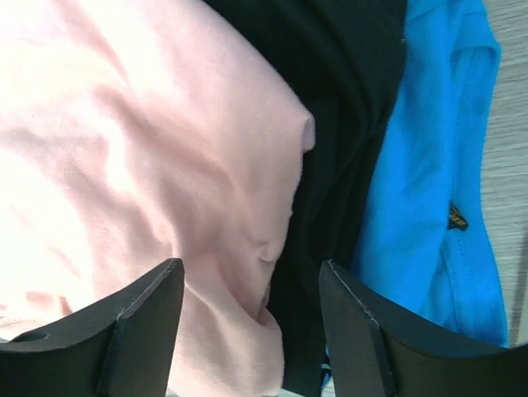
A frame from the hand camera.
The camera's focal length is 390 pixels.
### how far is the pink cloth near [119, 135] off the gripper centerline, left or right? Answer in a sentence.
Centering the tool tip on the pink cloth near [119, 135] calls for a sideways translation of 5.7cm to the left.

### How much left-right adjustment before the fingers are lined up with the black t-shirt near [329, 37]? Answer in a sentence.
Compared with the fingertips, the black t-shirt near [329, 37] sits off to the side by 3.1cm to the right.

### With 10cm more along my pointing direction, would I still be short of the pink cloth near [119, 135]?
nope

### Would the hand remain short of the black t-shirt near [329, 37] following a 10cm forward move along its axis?
nope

